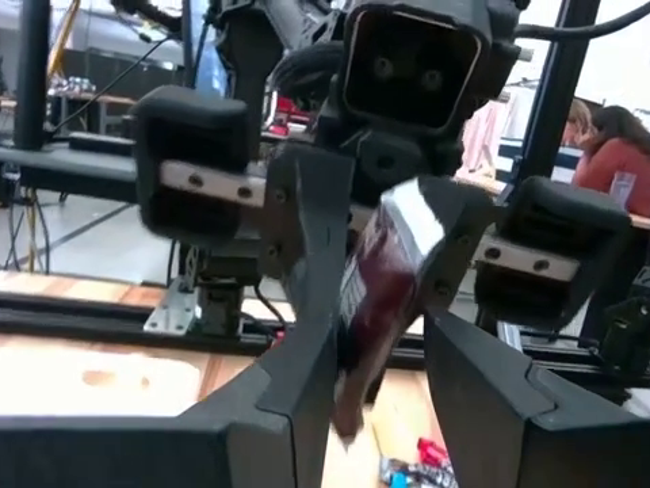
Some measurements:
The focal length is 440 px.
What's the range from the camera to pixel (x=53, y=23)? 0.884m
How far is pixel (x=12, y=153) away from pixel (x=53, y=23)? 0.277m
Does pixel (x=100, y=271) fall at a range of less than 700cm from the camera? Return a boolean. true
